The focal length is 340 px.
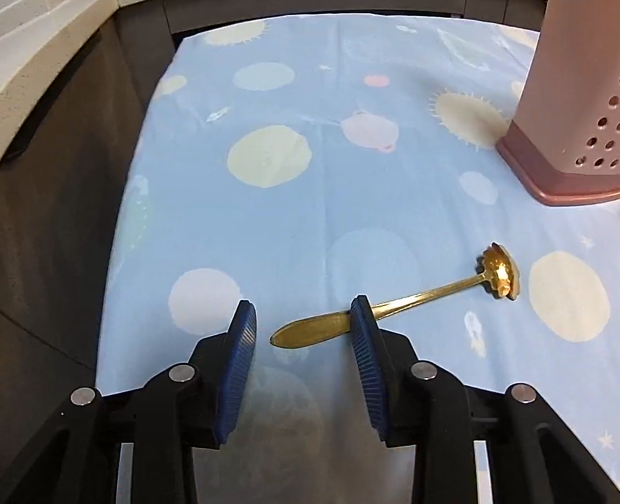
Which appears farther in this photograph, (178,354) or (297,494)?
(178,354)

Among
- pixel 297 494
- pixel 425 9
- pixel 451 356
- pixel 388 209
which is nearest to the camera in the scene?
pixel 297 494

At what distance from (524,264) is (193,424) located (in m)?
0.15

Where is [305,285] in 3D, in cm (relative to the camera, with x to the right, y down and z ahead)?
(-0.2, 1.4, 14.0)

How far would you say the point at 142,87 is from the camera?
0.54 m

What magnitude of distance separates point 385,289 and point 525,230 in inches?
3.43

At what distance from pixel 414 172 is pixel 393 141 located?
0.090 ft

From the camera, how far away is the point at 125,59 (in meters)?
0.48

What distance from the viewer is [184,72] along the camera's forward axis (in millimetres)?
247

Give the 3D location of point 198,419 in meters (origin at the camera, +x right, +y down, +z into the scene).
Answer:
(-0.026, 0.040, 0.070)

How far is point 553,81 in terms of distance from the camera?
0.13 m

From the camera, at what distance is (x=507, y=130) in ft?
0.66

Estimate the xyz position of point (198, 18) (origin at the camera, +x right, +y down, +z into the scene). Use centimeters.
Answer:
(-19.3, -39.7, 46.3)

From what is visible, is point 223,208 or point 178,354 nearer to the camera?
point 178,354

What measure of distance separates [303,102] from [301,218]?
98 mm

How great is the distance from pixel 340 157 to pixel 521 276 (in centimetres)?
11.4

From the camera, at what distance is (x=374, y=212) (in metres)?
0.16

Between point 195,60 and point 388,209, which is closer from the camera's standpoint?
point 388,209

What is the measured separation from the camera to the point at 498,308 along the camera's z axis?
132mm

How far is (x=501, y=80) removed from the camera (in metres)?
0.24

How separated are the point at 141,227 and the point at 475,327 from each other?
0.16 meters

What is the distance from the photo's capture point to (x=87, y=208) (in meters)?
0.35

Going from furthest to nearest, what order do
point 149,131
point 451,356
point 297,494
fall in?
point 149,131, point 451,356, point 297,494
